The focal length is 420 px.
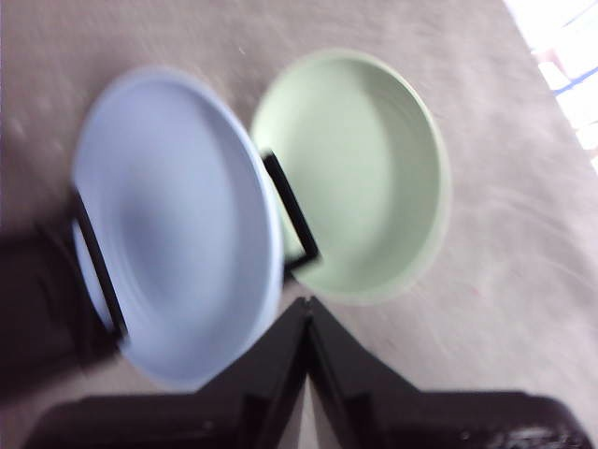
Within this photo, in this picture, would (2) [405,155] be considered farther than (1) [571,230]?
No

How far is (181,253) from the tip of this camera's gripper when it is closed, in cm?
20.4

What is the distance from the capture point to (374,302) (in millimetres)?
466

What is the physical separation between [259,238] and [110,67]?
0.931 feet

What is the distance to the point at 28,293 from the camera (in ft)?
1.053

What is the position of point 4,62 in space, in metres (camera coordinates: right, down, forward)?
(-0.268, -0.144, 0.375)

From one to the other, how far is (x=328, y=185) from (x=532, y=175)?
45.9 centimetres

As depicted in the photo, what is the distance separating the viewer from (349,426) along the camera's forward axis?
67 mm

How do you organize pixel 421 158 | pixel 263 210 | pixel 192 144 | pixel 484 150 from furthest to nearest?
pixel 484 150, pixel 421 158, pixel 192 144, pixel 263 210

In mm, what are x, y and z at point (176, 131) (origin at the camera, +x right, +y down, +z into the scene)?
(-88, -63, 288)

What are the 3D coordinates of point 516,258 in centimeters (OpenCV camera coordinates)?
(29.5, 4.7, 59.9)

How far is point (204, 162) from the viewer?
0.284 meters

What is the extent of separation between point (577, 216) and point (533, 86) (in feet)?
0.842

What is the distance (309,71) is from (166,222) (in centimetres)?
16.6

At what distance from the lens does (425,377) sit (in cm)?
46.2

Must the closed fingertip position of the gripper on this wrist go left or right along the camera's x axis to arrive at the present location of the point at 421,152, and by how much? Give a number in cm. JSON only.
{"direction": "right", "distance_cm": 8.3}

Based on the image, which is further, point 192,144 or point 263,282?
point 192,144

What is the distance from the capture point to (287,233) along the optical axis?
40.0 centimetres

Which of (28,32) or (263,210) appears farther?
(28,32)

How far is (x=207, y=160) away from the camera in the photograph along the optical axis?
11.10 inches

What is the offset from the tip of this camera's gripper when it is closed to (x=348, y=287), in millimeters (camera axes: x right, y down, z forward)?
(35, 24, 242)

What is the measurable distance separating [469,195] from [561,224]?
0.195m

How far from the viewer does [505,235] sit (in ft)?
1.984

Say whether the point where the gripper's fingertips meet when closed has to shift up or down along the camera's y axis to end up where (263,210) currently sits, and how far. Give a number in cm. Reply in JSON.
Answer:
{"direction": "up", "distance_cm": 3.8}

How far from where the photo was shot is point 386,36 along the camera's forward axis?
0.637m

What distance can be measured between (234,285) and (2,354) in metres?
0.178

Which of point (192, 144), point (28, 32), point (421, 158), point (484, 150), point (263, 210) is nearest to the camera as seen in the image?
point (263, 210)
